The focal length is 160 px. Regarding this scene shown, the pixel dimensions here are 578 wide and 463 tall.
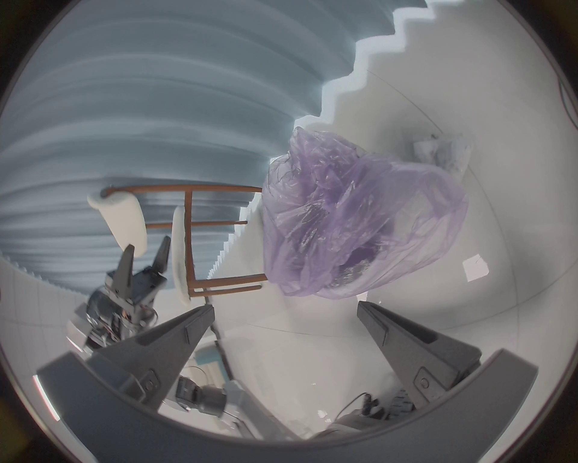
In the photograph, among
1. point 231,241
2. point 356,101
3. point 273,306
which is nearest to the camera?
point 356,101

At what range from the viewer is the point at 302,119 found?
0.549m

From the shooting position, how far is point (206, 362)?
2214 millimetres

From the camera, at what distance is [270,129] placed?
0.507 metres

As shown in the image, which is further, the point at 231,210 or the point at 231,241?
the point at 231,241

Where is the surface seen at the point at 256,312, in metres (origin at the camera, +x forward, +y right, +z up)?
(1.012, -0.221, -0.569)

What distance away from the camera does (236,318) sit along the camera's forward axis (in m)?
1.411

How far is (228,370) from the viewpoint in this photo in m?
2.347

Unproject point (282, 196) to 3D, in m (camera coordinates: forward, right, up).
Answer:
(0.154, -0.006, 0.035)

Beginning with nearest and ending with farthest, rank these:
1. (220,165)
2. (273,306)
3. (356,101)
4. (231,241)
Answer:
(356,101), (220,165), (273,306), (231,241)

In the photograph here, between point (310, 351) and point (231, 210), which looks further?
point (231, 210)

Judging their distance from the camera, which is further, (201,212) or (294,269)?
(201,212)

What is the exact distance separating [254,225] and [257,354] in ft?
3.559

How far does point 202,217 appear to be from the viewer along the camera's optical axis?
0.853 meters

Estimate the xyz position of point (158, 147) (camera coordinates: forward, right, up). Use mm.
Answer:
(399, -442, 284)

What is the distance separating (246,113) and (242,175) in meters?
0.255

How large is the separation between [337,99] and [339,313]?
0.710m

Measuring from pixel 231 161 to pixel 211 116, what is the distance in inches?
8.22

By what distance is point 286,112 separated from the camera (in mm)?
508

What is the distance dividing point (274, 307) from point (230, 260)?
2.396ft

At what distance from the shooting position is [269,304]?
84.7 cm

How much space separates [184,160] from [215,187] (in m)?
0.156

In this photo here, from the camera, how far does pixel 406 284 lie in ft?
1.010
